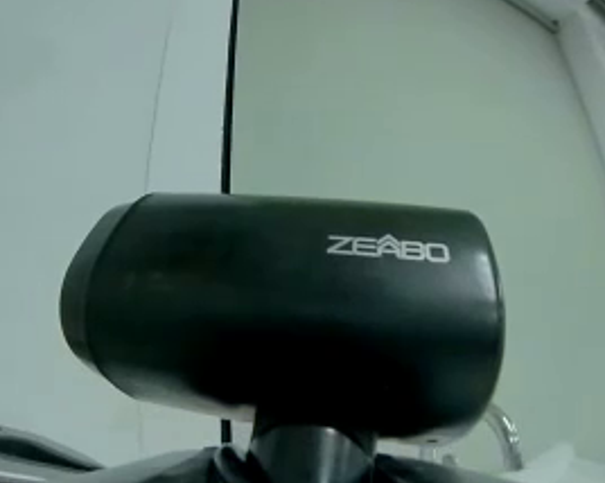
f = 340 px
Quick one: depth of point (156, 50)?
Roughly 18.6in from the viewpoint.
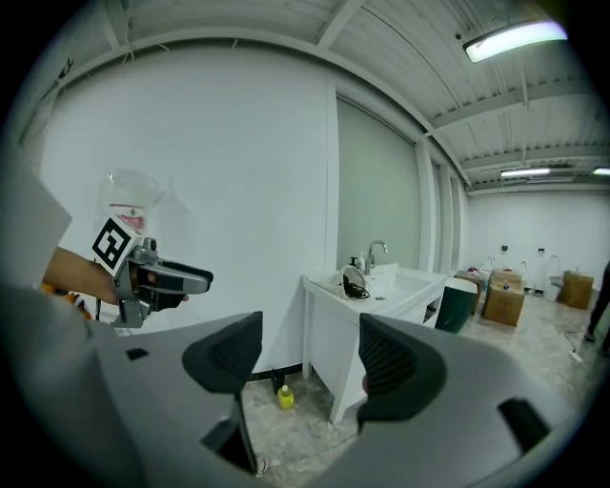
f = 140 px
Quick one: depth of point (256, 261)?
Roughly 31.4in from the viewpoint.
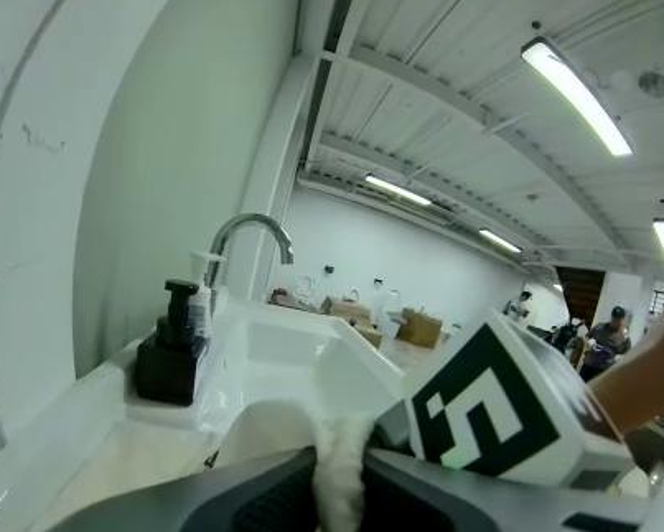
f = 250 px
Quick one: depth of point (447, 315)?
Roughly 203.6in from the viewpoint.
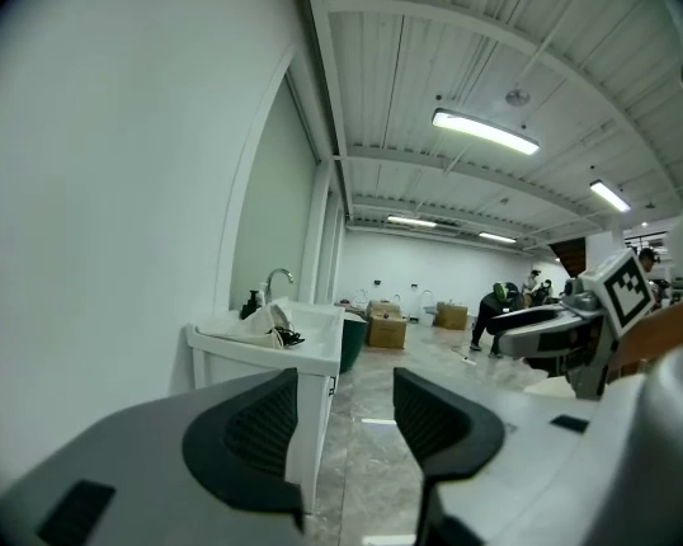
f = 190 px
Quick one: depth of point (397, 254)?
Roughly 192.2in from the viewpoint.
